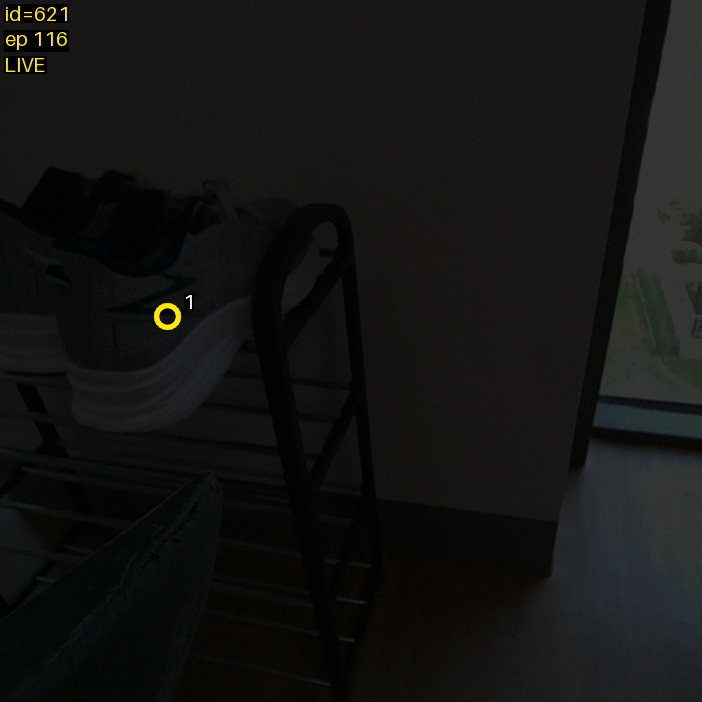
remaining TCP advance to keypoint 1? 252 millimetres.
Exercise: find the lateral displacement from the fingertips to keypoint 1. 164 millimetres left.
